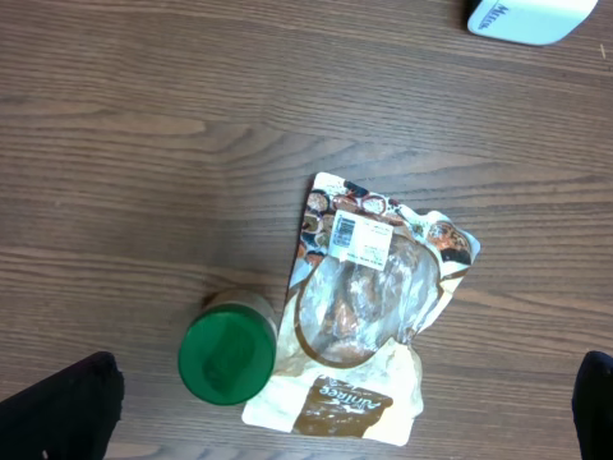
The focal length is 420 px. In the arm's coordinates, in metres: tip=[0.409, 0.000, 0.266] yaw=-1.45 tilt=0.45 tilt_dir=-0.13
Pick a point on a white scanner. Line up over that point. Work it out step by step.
White scanner: at (524, 21)
Where the gripper would land: (288, 263)
Error right in the picture ≈ 0.192 m
Error up in the picture ≈ 0.206 m
Picture right, in the arm's axes = (cos(yaw), sin(yaw)) = (cos(-1.45), sin(-1.45)) = (0.121, -0.993)
Picture up, in the arm's axes = (-sin(yaw), cos(yaw)) = (0.993, 0.121)
Move = error right · picture right + error up · picture up = 0.192 · (0.121, -0.993) + 0.206 · (0.993, 0.121) = (0.228, -0.166) m
Goal = tip + move = (0.409, 0.000) + (0.228, -0.166) = (0.637, -0.166) m
Length of the move = √(0.228² + (-0.166)²) = 0.282 m
Lined up before moving (within 0.02 m)? 0.282 ≥ 0.02, so no
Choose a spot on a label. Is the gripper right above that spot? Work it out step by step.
Label: at (363, 235)
Where the gripper would land: (288, 263)
Error right in the picture ≈ 0.059 m
Error up in the picture ≈ 0.025 m
Picture right, in the arm's axes = (cos(yaw), sin(yaw)) = (cos(-1.45), sin(-1.45)) = (0.121, -0.993)
Picture up, in the arm's axes = (-sin(yaw), cos(yaw)) = (0.993, 0.121)
Move = error right · picture right + error up · picture up = 0.059 · (0.121, -0.993) + 0.025 · (0.993, 0.121) = (0.032, -0.056) m
Goal = tip + move = (0.409, 0.000) + (0.032, -0.056) = (0.441, -0.056) m
Length of the move = √(0.032² + (-0.056)²) = 0.064 m
Lined up (within 0.02 m)? 0.064 ≥ 0.02, so no
